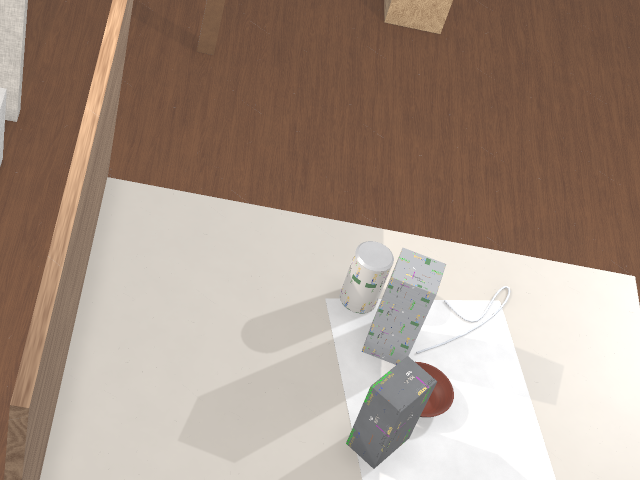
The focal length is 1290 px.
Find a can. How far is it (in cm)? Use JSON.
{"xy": [366, 277], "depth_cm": 213.5}
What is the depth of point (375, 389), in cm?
190.7
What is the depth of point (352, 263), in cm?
215.0
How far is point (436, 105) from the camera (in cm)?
384.3
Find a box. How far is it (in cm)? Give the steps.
Position in the image: (404, 306)
Edges: (382, 299), (426, 316)
Apparent size = √((426 - 382)² + (316 - 299)²) = 47 px
Real size ≈ 7.5 cm
Depth = focal length × real size / apparent size = 1290 × 7.5 / 47 = 205.9 cm
